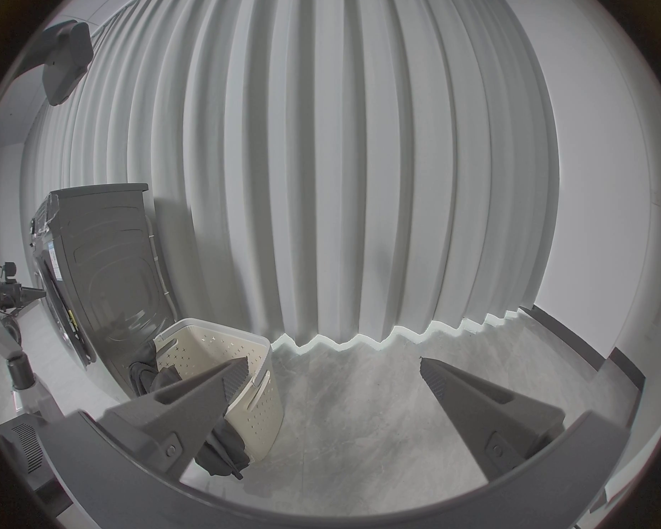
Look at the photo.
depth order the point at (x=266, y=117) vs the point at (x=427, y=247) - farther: point at (x=427, y=247)
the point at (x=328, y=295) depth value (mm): 843
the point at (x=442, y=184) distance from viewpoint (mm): 680
